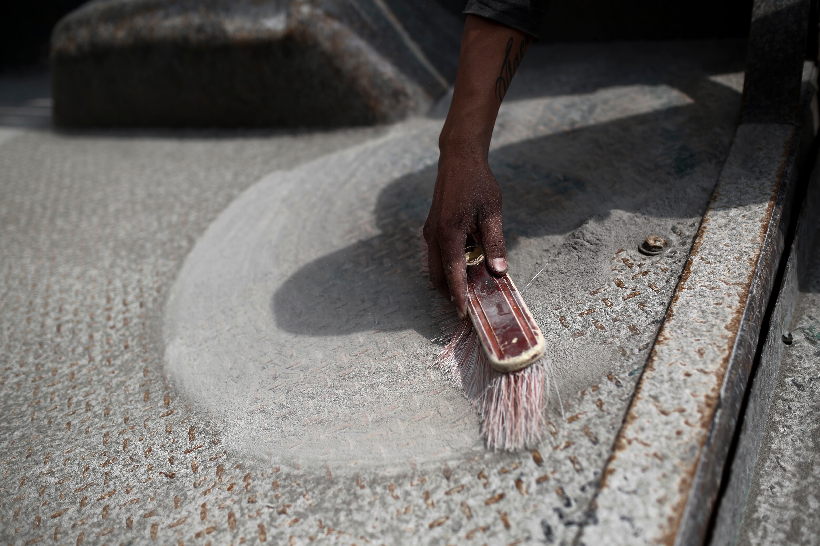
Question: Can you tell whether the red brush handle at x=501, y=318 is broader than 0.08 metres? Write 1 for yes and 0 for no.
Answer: 0

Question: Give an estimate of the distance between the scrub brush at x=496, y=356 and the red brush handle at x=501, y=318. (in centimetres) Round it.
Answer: Around 5 centimetres

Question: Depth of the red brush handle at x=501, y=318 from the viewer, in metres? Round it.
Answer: Around 0.63 metres

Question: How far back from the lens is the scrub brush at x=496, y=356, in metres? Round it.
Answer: Around 0.60 metres

